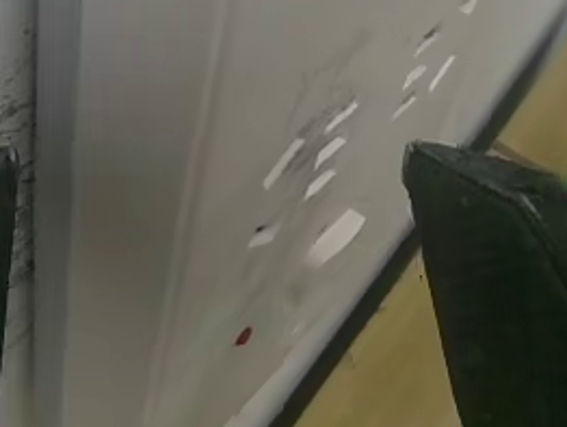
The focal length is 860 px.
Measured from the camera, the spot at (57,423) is 150 millimetres away.
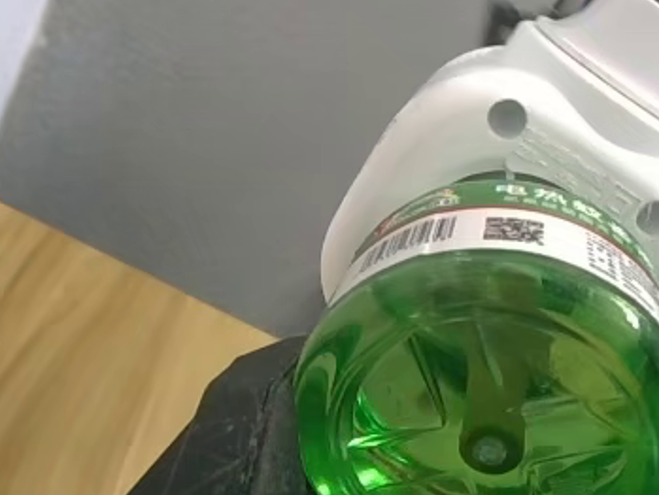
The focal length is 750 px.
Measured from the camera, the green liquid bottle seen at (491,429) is 83 millimetres away.
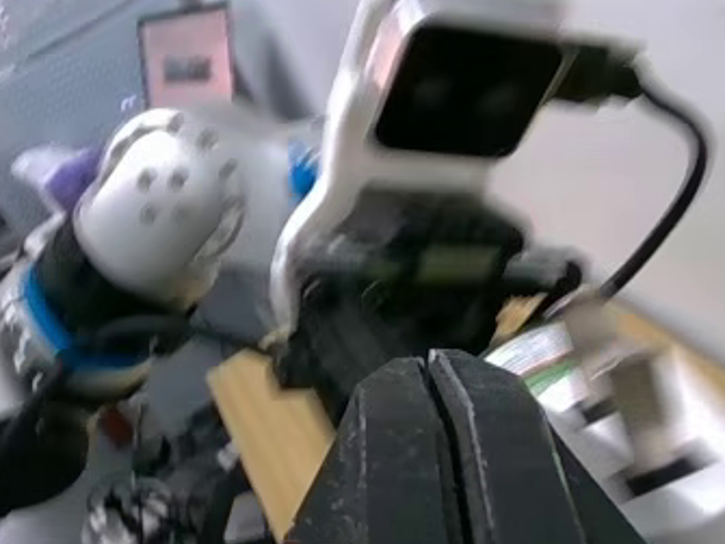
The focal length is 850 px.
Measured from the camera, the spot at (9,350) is 332 millimetres away.
